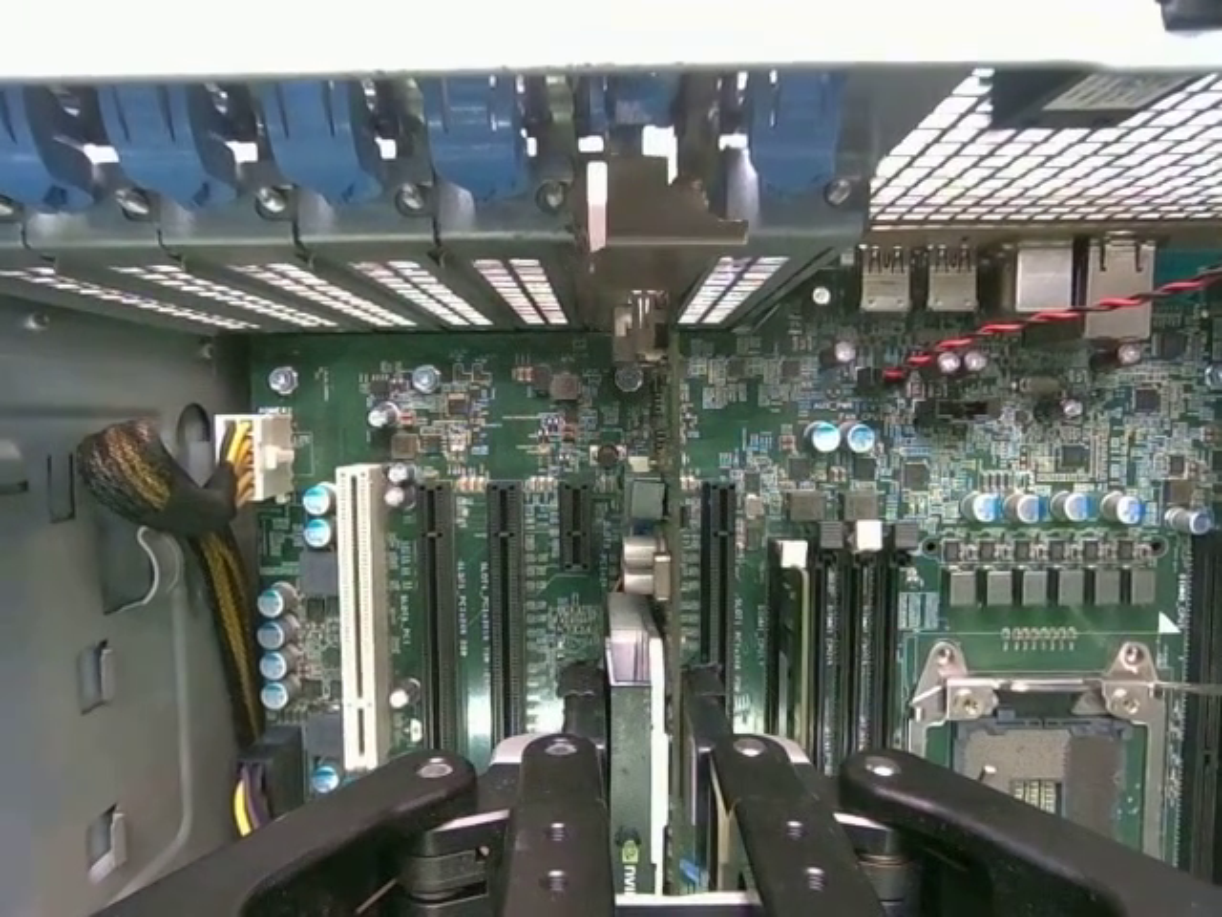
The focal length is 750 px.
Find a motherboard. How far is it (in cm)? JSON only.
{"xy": [930, 558], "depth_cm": 21.9}
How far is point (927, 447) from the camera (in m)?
0.218
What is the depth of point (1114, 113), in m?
0.085
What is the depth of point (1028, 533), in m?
0.218
